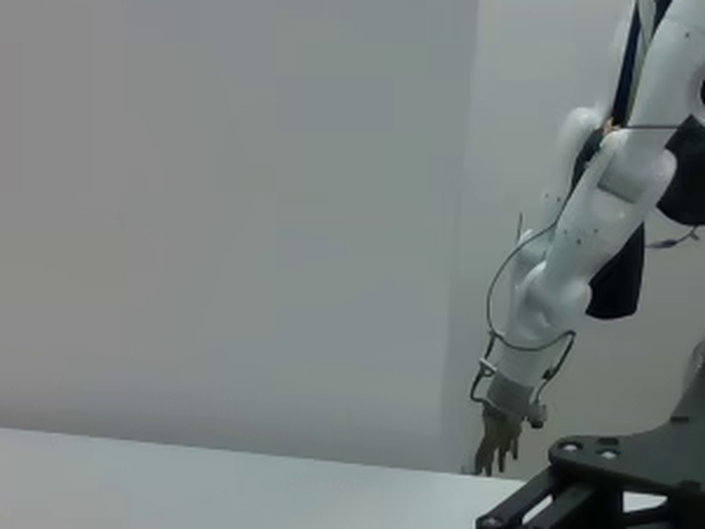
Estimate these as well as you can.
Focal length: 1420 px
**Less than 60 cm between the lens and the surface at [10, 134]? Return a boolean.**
false

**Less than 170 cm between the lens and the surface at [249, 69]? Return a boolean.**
true

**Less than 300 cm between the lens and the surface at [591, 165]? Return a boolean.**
true

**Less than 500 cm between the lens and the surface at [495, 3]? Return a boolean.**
true

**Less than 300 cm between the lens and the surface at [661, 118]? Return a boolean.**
true

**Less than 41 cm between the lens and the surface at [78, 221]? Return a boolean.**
false

